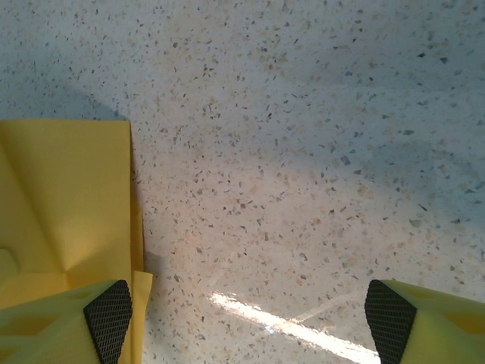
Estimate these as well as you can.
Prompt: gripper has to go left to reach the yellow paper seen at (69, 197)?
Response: Yes

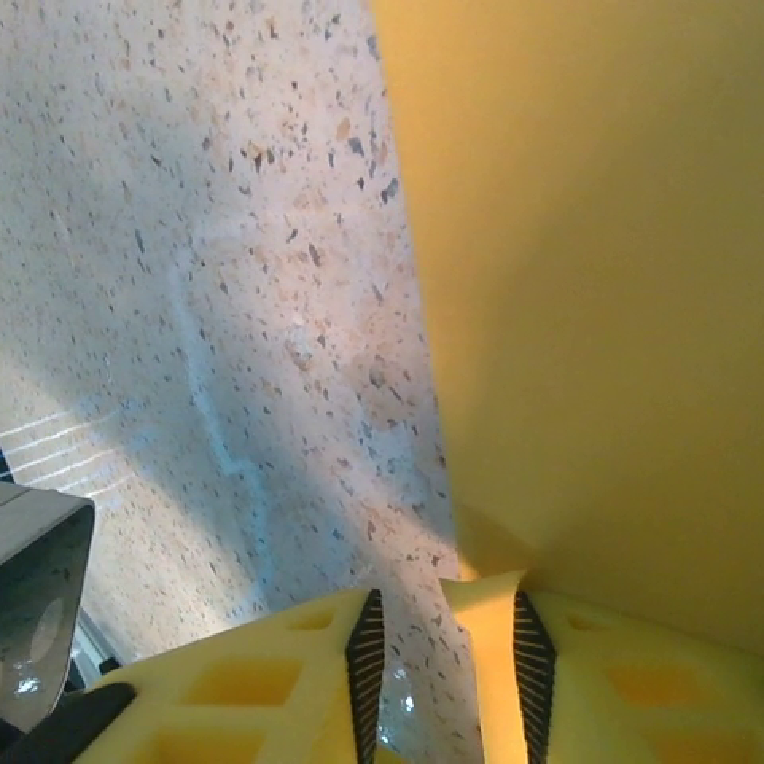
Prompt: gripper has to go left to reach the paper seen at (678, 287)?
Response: No

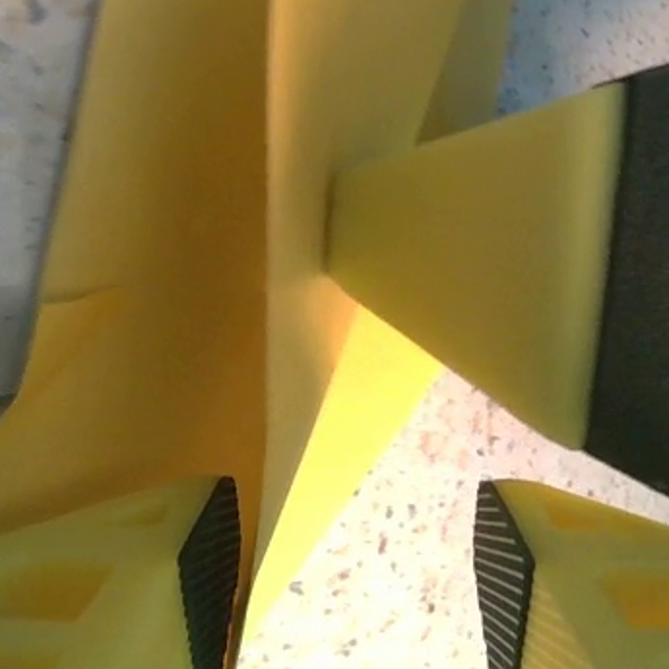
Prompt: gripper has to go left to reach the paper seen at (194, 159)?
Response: Yes

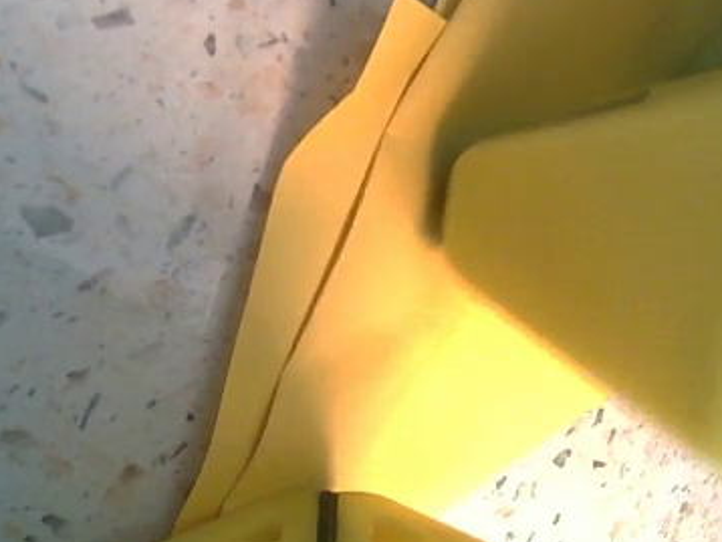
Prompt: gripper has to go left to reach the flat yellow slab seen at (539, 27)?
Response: No

